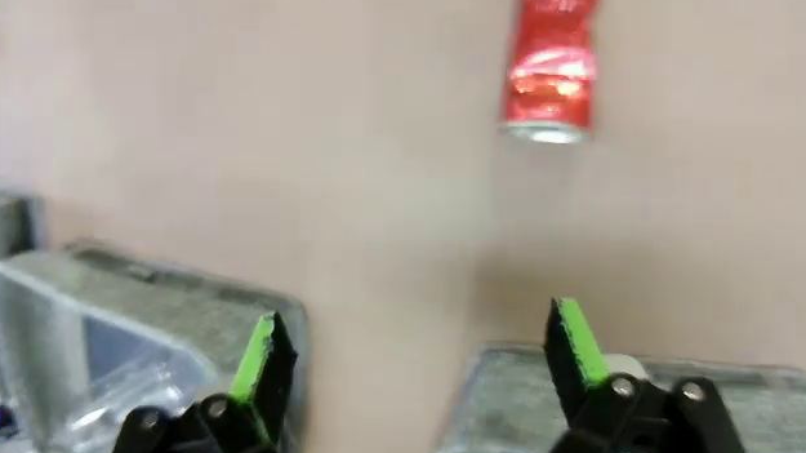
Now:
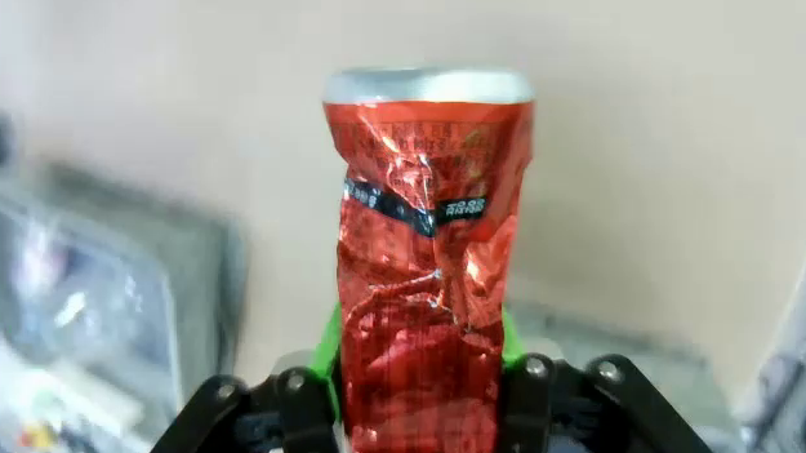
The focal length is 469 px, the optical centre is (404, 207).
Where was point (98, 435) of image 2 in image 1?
out of view
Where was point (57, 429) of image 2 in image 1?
out of view
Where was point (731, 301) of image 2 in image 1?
out of view
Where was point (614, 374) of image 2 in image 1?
on the gripper
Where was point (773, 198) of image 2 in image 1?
out of view
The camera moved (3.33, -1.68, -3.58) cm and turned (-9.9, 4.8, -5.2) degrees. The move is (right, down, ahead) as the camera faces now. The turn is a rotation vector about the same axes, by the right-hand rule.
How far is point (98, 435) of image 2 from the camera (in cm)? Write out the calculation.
In image 1: out of view, so can't triangulate
Estimated depth: about 69.5 cm
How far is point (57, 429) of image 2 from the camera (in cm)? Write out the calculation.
In image 1: out of view, so can't triangulate
Estimated depth: about 69.1 cm
